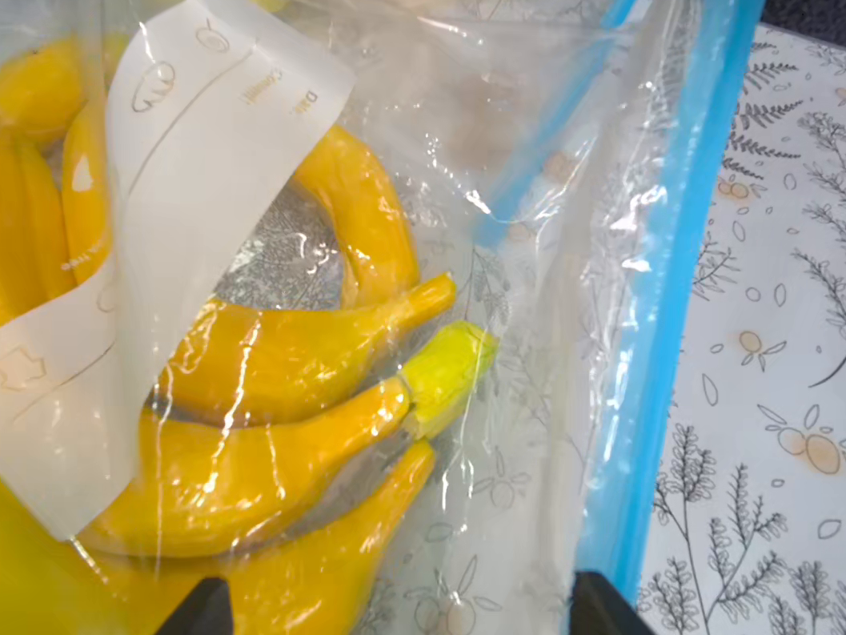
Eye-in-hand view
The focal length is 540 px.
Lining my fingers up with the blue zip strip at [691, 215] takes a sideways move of 6cm right.
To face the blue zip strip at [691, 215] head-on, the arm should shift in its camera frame up.
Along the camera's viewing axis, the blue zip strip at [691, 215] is 11cm out.
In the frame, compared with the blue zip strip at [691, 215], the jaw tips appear lower.
